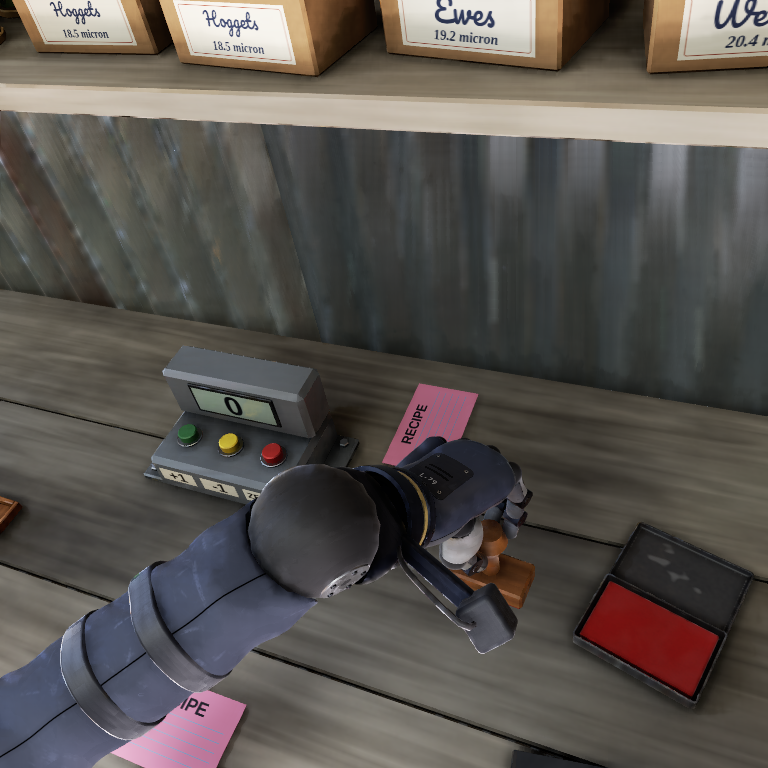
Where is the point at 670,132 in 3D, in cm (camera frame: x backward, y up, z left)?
(-38.9, 13.3, -15.2)

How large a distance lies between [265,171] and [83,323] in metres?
0.420

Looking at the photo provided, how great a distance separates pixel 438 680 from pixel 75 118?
772mm

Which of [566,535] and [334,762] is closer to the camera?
[334,762]

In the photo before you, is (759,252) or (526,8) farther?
(759,252)

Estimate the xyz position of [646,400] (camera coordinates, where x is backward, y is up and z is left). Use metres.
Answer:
(-0.839, -0.019, -0.300)

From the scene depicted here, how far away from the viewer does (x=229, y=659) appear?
39.2cm

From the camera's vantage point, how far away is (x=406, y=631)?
0.689 m

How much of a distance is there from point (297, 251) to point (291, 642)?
482 millimetres

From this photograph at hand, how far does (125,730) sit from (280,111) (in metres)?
0.375

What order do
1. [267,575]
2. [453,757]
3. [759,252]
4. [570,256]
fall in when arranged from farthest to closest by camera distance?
[570,256]
[759,252]
[453,757]
[267,575]

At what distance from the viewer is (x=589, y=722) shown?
0.610 meters

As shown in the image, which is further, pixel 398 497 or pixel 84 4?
pixel 84 4

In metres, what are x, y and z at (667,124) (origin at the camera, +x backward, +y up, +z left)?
(-0.387, 0.137, -0.150)

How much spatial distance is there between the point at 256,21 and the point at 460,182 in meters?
0.355

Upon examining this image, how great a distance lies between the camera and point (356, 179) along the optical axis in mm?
805

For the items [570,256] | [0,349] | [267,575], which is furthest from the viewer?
[0,349]

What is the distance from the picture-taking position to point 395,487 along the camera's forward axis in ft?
1.473

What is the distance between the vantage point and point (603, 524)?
0.737 m

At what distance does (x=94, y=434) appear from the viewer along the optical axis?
36.69 inches

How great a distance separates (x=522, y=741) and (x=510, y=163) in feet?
1.746

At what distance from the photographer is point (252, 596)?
38.0 cm

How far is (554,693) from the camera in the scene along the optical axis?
631 mm
